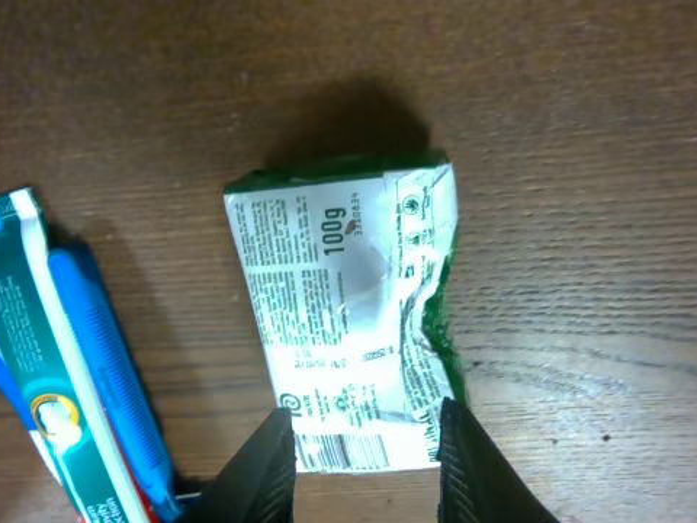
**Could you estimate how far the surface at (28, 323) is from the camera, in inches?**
Roughly 5.6 in.

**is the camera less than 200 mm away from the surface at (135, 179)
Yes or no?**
Yes.

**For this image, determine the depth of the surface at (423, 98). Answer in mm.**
Roughly 128 mm.

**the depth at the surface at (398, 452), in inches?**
Roughly 5.2 in.

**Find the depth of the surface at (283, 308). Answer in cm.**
Roughly 11.8 cm.

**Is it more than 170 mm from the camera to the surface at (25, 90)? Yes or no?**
No.

